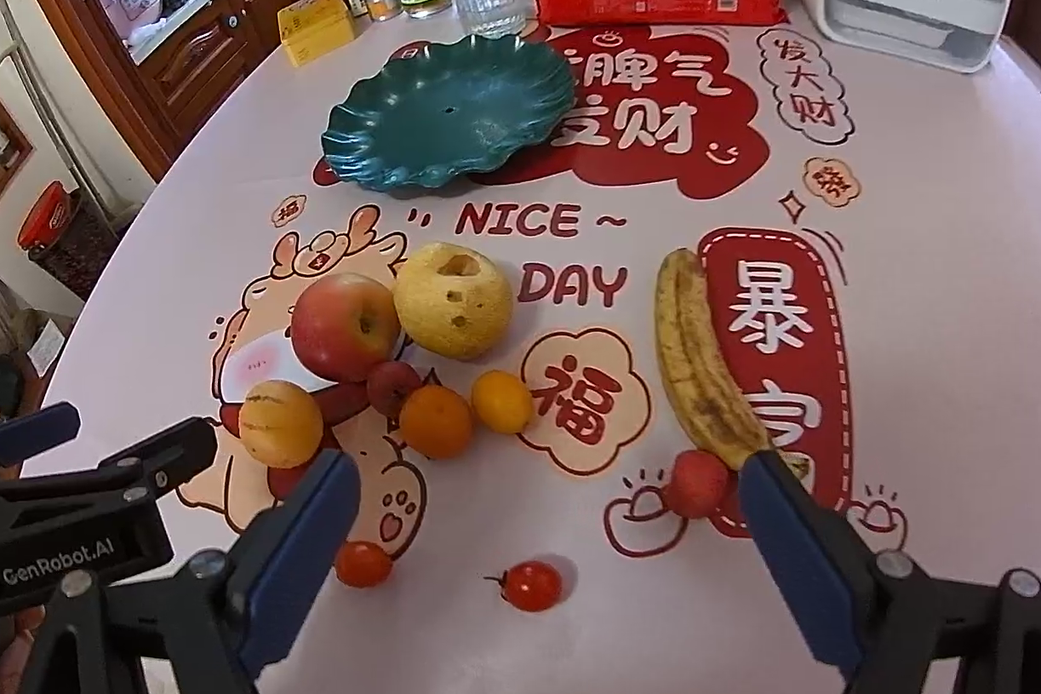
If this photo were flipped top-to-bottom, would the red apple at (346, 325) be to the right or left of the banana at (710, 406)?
left
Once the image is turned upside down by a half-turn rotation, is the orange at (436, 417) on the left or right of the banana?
right
